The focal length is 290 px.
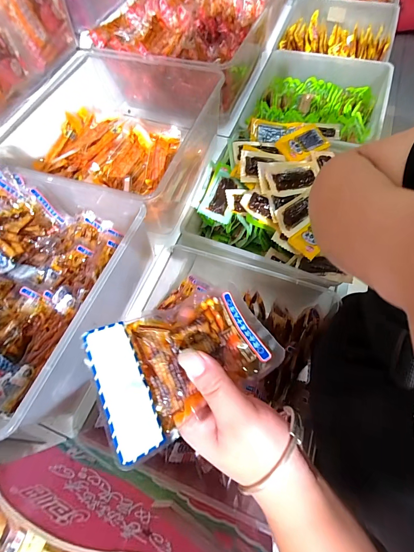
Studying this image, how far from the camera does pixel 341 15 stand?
2.656ft

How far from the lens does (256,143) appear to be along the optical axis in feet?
1.80

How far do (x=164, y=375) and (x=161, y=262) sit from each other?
33.0 centimetres

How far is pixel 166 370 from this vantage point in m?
0.19

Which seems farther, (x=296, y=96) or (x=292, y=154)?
(x=296, y=96)

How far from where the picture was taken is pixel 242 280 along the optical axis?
21.94 inches

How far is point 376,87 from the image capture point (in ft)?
2.21

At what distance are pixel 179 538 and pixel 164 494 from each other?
0.197ft

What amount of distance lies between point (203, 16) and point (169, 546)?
839 millimetres

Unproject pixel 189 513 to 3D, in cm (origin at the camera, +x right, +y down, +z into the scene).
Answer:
(-1.7, 26.2, 34.6)

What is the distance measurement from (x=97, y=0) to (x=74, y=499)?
0.80m

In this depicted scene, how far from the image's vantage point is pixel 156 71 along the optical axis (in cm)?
55.9

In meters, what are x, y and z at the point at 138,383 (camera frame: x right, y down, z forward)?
(-0.041, 0.064, 0.186)

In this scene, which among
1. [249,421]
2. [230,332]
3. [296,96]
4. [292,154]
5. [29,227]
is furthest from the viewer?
[296,96]

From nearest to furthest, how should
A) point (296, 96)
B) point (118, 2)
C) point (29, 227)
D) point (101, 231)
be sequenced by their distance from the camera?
point (29, 227)
point (101, 231)
point (118, 2)
point (296, 96)

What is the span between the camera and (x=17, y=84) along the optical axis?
47.5 centimetres

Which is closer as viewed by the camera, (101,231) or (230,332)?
(230,332)

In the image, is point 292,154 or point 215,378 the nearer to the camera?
point 215,378

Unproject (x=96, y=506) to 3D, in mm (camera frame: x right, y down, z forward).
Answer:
(-103, 217, 303)

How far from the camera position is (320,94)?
724mm

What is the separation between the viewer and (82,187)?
1.365 feet

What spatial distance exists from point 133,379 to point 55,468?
226mm

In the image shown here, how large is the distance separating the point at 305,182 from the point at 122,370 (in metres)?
0.45
